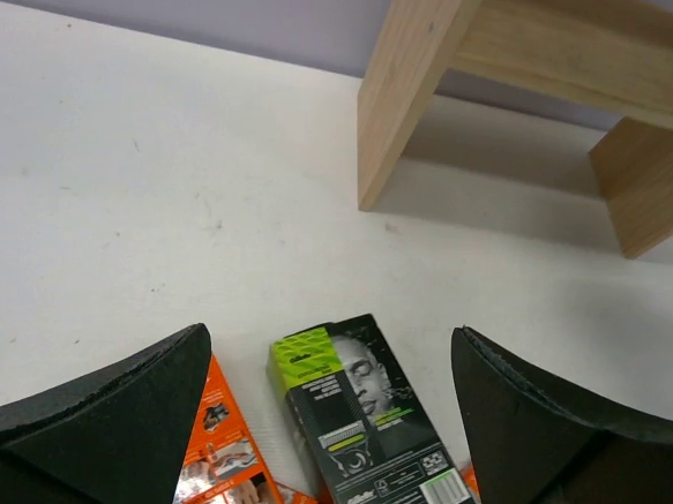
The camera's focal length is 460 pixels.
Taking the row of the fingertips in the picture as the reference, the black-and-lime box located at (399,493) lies below it.
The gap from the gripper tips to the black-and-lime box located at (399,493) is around 22.0 cm.
